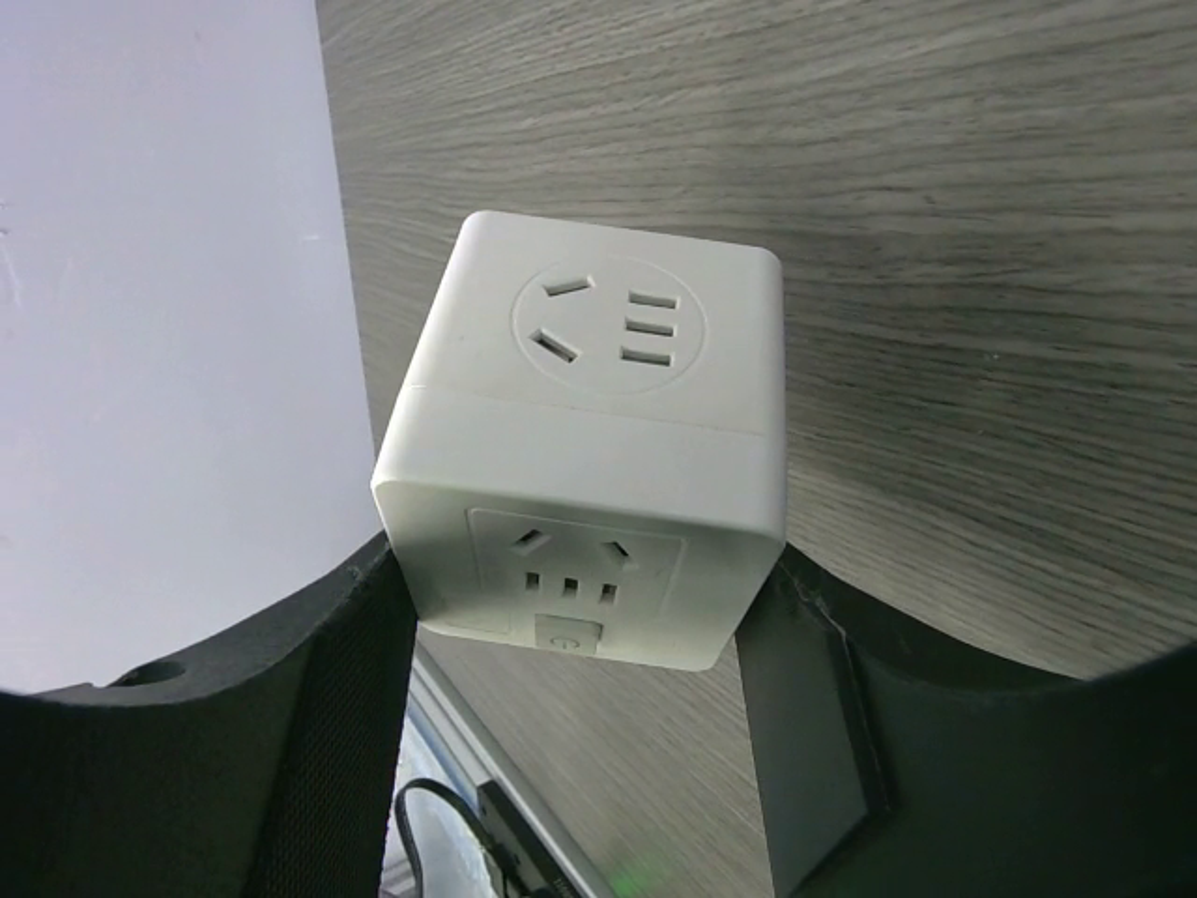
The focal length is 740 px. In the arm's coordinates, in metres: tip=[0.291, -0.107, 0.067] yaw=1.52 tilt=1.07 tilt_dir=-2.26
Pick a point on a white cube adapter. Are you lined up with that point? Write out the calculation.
White cube adapter: at (599, 431)
Going straight down, the gripper lands at: (773, 486)
Offset right in the image: about 0.032 m (as if seen from straight overhead; perspective puts the point's pixel left of the landing spot)
Offset up in the image: about 0.036 m
Image right, in the arm's axes = (cos(yaw), sin(yaw)) = (cos(1.52), sin(1.52)) = (0.051, 0.999)
Image up, in the arm's axes = (-sin(yaw), cos(yaw)) = (-0.999, 0.051)
Move = offset right * image right + offset up * image up = 0.032 * (0.051, 0.999) + 0.036 * (-0.999, 0.051) = (-0.034, 0.034) m
New position = tip + move = (0.291, -0.107) + (-0.034, 0.034) = (0.257, -0.073) m
Length of the move = sqrt((-0.034)^2 + 0.034^2) = 0.048 m
Lined up (within 0.02 m)? 0.048 >= 0.02, so no
